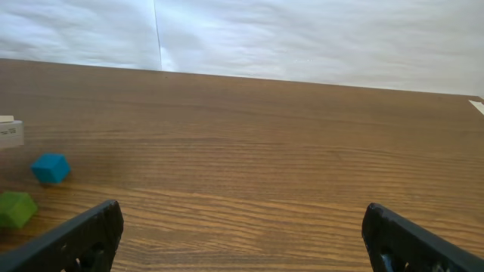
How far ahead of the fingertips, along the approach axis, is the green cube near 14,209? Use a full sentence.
In the pointing direction, the distance still to close between the jaws and the green cube near 14,209 is 11.3cm.
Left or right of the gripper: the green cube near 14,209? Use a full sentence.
Compared with the jaws, the green cube near 14,209 is off to the left.
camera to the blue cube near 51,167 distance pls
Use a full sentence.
The blue cube near 51,167 sits 30.6cm from the camera.
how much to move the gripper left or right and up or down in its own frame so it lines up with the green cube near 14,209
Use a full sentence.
In gripper coordinates, pointing the fingers straight at the green cube near 14,209 calls for a shift of 23.8cm to the left and 11.3cm down.
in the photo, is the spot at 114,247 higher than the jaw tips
No.
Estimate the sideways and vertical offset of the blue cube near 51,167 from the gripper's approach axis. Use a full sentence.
The in-plane displacement from the gripper axis to the blue cube near 51,167 amounts to 24.0cm to the left and 10.3cm down.
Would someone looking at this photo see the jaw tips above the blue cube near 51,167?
No.
